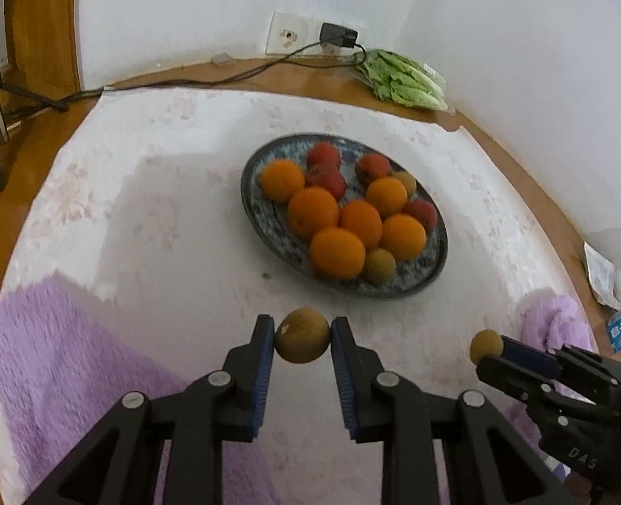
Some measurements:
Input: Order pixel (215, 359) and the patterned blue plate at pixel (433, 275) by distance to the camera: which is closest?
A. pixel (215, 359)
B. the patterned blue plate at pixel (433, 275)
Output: A.
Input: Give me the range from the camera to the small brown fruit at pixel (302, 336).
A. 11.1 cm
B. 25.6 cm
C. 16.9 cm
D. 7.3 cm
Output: A.
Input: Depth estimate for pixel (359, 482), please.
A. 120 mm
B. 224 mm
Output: A.
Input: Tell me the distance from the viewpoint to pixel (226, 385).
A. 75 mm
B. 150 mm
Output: A.
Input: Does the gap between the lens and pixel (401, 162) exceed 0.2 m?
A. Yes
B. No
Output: A.
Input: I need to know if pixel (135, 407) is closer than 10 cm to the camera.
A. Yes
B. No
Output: A.
